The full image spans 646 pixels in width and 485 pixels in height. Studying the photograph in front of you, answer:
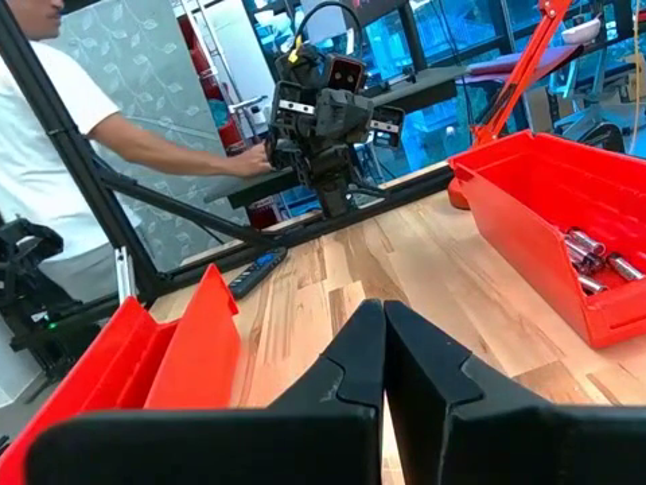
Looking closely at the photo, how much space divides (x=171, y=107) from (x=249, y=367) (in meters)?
1.782

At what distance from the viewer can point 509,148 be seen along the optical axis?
1.704 ft

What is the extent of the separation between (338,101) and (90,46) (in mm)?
1802

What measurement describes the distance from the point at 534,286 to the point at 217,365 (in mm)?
306

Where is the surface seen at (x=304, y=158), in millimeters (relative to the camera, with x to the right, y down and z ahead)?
(-28, -135, 706)

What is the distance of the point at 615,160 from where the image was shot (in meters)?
0.353

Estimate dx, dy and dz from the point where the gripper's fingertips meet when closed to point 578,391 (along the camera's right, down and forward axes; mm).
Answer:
(154, 81, 172)

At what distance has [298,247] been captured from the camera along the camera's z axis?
0.752 meters

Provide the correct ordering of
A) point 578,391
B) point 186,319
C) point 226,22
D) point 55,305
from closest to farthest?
point 578,391 → point 186,319 → point 55,305 → point 226,22

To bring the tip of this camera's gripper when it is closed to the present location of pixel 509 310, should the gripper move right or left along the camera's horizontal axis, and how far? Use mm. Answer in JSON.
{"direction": "right", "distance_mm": 151}

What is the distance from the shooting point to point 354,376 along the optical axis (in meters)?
0.066

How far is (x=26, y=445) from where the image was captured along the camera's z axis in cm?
30.1

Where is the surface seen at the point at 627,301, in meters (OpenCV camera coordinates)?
(0.199, 0.038, 0.273)

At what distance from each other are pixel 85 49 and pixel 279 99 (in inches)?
69.05

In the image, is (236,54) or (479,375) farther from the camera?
(236,54)

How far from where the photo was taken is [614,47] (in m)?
2.450

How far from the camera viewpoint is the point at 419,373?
7.1cm

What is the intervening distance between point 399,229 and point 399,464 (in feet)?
1.346

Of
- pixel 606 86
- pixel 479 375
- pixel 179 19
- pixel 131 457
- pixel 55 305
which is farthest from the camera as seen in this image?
pixel 606 86

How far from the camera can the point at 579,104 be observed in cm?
257.2

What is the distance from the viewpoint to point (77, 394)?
1.202ft

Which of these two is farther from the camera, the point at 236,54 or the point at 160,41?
the point at 236,54

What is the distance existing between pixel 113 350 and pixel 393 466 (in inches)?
11.63

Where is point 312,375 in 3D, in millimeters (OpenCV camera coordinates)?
(-1, 20, 67)

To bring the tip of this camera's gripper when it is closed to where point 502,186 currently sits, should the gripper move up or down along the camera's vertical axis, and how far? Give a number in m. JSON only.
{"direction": "up", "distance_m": 0.088}

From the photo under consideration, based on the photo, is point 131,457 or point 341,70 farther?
point 341,70

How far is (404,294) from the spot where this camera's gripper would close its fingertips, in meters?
0.378
